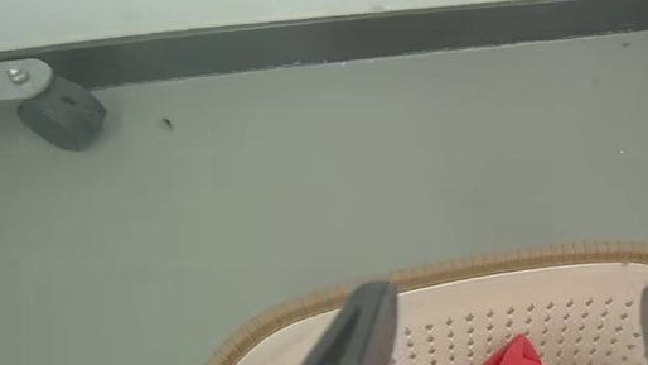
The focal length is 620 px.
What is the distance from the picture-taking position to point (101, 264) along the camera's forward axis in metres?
0.56

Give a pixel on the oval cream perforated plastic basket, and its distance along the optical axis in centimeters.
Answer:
[460,270], 35.1 centimeters

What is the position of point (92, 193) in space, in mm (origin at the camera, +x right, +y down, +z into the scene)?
(-191, 13, 610)

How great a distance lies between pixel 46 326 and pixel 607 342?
42.6 centimetres

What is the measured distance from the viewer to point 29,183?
2.064 ft

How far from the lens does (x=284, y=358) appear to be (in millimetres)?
344

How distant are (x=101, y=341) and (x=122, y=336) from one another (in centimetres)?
1.5

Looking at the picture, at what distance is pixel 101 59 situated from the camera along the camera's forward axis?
0.67 meters

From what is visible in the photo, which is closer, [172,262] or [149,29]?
[172,262]

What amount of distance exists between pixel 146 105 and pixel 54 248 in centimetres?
16.4

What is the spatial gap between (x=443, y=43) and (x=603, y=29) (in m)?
0.18

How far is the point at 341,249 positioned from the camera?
1.755ft

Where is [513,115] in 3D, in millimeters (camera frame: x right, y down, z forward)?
(184, -69, 599)

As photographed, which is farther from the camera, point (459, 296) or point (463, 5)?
point (463, 5)

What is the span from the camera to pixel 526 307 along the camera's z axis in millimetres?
371

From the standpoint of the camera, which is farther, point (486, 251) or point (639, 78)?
point (639, 78)

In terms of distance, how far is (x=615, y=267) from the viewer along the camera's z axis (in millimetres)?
338

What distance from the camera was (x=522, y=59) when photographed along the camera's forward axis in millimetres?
643
